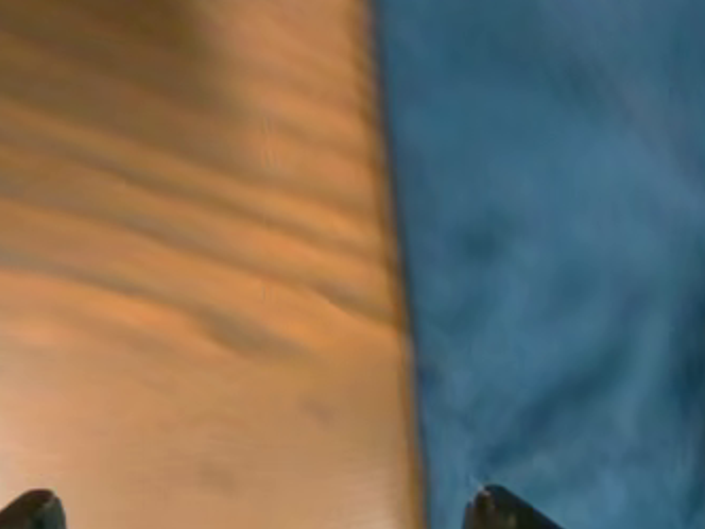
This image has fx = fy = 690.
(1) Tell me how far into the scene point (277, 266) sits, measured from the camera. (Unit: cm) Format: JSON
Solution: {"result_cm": 19.6}
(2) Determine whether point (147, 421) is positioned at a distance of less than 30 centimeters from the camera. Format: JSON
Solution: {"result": true}
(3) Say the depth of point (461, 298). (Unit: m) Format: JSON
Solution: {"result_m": 0.257}
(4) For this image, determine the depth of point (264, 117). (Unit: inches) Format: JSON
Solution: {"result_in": 7.3}
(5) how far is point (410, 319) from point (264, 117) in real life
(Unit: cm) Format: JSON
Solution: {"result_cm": 9.1}
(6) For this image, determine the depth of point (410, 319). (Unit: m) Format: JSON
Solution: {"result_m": 0.240}
